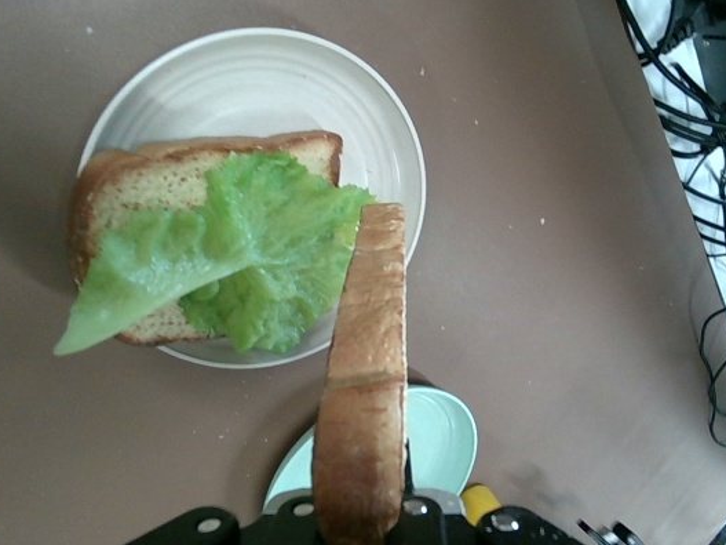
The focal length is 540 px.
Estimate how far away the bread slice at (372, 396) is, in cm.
11.9
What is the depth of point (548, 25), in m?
0.39
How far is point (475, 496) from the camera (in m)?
0.56
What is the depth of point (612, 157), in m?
0.48
